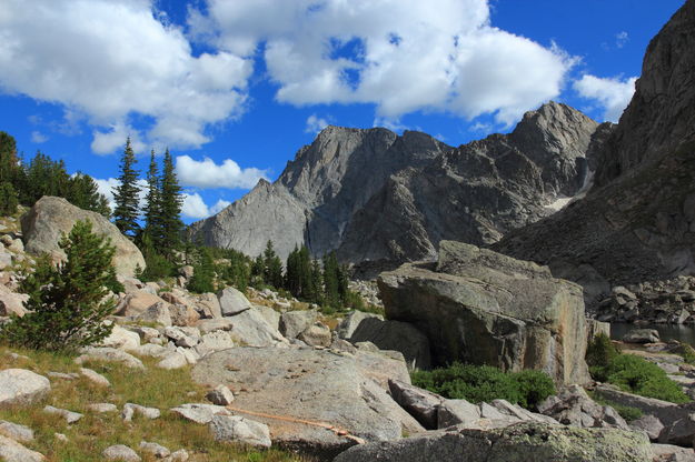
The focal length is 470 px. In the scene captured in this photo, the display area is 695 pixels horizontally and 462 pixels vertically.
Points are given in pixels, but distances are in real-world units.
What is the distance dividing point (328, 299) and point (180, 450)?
53227 millimetres

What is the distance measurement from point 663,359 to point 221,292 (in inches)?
1162

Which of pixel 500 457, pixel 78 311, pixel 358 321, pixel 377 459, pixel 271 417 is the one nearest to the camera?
pixel 500 457

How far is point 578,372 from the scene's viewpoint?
2083 cm

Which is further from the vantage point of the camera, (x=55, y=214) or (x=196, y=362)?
(x=55, y=214)

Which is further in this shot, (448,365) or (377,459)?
(448,365)

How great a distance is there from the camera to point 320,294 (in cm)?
6162

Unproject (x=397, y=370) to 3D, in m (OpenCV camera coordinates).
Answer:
(1.57, 4.39, 14.80)

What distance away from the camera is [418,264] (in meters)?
24.9

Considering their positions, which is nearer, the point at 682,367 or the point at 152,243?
the point at 682,367

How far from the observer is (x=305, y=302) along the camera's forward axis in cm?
5672

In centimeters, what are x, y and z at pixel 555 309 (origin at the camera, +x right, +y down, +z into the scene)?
(840, 317, 1900)

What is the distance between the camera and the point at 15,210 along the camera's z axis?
38.0 metres

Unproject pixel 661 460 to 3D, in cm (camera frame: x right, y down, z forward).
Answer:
(563, 412, 845)

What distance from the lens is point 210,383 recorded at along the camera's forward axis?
12.1m

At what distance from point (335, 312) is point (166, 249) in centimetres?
1782

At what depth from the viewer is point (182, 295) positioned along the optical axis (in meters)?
25.1

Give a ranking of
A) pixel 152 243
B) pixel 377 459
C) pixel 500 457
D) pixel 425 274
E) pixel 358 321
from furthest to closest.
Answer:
pixel 152 243
pixel 358 321
pixel 425 274
pixel 377 459
pixel 500 457

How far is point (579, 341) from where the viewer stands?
843 inches

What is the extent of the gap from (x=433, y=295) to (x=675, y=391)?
10.7m

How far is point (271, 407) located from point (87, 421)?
12.1 feet

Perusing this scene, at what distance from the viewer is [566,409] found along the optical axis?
1420 centimetres

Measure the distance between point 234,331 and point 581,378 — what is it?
1528cm
